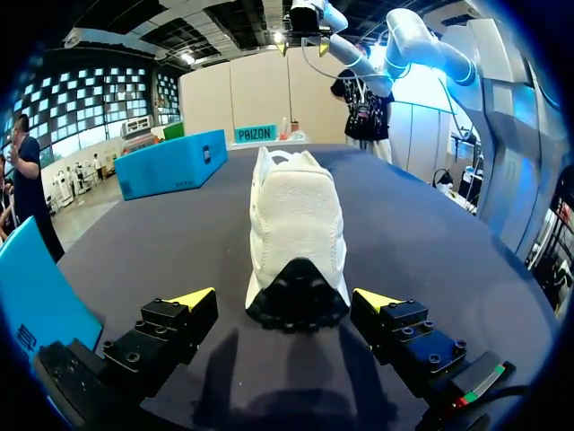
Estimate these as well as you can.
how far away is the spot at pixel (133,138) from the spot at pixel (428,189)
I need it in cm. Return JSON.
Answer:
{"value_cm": 403.6}
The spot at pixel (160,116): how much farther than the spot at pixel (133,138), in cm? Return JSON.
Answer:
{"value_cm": 139.8}
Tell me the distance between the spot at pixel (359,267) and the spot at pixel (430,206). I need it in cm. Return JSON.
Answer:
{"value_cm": 26.6}
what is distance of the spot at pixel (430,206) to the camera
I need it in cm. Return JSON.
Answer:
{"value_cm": 31.5}
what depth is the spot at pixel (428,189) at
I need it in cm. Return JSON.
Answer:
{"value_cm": 39.8}
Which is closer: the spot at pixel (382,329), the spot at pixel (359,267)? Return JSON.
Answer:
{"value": "spot at pixel (382,329)"}
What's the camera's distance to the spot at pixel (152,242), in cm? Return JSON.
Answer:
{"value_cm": 25.2}
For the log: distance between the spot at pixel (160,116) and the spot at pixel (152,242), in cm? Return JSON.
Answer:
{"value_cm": 560.0}
